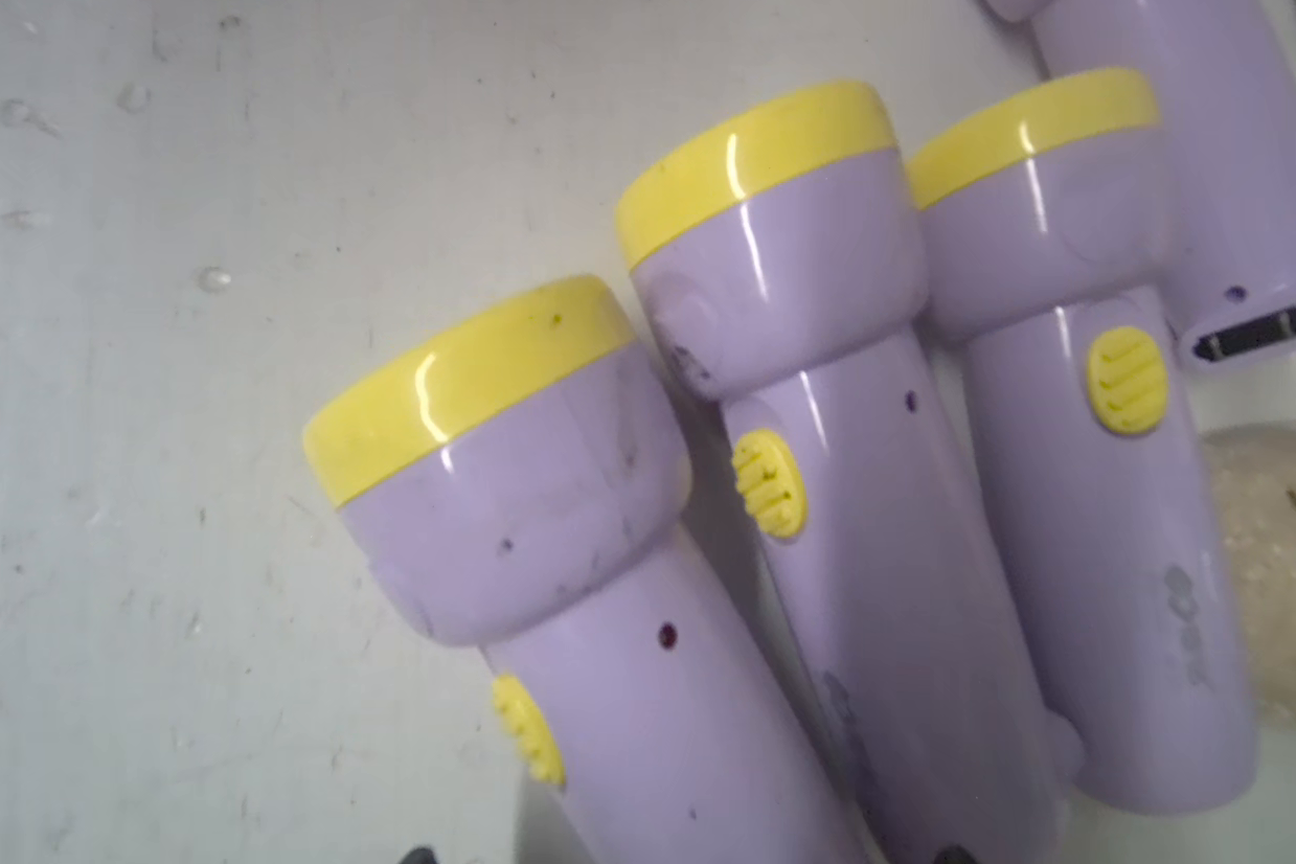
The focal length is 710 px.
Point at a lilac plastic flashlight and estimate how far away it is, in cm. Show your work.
Position in the image: (1041, 187)
Edges: (1028, 91), (1142, 811)
Size in pixels = √((1142 − 1028)² + (811 − 91)²) = 729 px
True size ≈ 11.7 cm
Distance from the camera = focal length × true size / size in pixels = 710 × 11.7 / 729 = 11.4 cm
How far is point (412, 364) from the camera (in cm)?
7.7
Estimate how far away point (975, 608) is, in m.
0.110
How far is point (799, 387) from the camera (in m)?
0.102
